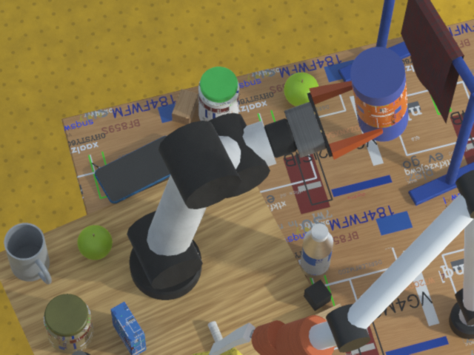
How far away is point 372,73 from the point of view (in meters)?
2.759

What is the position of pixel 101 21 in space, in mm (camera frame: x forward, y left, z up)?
(4286, 340, 390)

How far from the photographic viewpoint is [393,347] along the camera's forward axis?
3.075 m

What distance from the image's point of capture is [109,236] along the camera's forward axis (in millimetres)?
3108

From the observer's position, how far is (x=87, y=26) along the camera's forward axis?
4.281m

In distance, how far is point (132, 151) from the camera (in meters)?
3.218

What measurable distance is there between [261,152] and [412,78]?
1.774 feet

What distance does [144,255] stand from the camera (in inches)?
118.64

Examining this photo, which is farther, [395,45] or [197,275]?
[395,45]

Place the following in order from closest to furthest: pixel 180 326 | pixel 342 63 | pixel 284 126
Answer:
pixel 284 126
pixel 180 326
pixel 342 63

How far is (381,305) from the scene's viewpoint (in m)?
2.579

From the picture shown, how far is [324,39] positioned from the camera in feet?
14.021

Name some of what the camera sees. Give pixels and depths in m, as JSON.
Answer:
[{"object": "box", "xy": [128, 329], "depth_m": 2.988}, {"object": "cube", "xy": [317, 295], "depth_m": 3.074}]

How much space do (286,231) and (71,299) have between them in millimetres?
432

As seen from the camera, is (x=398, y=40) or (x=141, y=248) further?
(x=398, y=40)

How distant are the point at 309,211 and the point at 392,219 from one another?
15.3 centimetres

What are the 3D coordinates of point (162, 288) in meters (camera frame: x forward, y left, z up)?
(3.055, 0.133, -0.197)

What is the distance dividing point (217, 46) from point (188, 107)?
3.431ft
